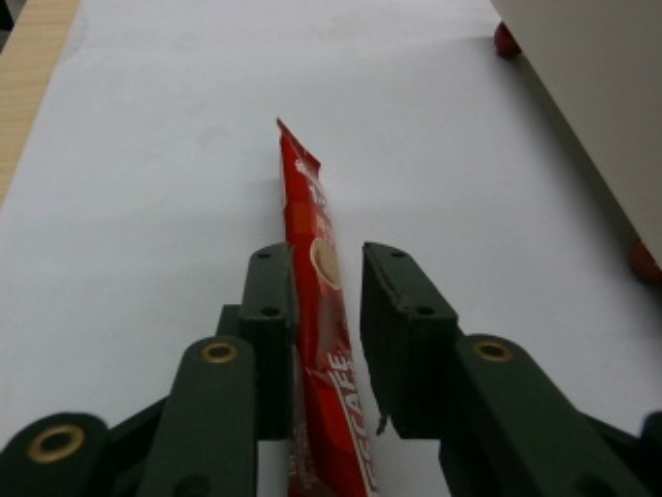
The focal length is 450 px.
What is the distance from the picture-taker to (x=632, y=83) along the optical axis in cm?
13.4

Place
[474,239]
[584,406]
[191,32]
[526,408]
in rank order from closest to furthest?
[526,408] → [584,406] → [474,239] → [191,32]

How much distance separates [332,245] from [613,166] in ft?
0.301

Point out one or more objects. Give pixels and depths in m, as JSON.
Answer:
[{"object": "sachet", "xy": [315, 257], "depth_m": 0.100}]

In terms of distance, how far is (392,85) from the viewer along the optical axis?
0.196 meters

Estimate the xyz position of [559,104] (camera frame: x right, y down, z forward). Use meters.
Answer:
(0.080, -0.051, 0.164)

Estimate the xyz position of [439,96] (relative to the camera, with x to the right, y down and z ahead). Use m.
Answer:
(0.045, -0.065, 0.195)

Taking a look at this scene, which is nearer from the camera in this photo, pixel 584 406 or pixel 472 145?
pixel 584 406

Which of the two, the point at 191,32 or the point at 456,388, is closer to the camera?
the point at 456,388

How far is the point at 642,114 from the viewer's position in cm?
13.0

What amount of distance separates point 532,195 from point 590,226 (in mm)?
21

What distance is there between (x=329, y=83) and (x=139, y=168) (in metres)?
0.088

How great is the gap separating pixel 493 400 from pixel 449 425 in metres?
0.017

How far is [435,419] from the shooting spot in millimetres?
79

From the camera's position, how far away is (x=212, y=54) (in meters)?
0.199

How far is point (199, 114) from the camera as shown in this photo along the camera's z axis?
174 millimetres

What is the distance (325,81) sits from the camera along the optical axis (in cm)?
19.4

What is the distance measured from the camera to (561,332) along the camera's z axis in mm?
133
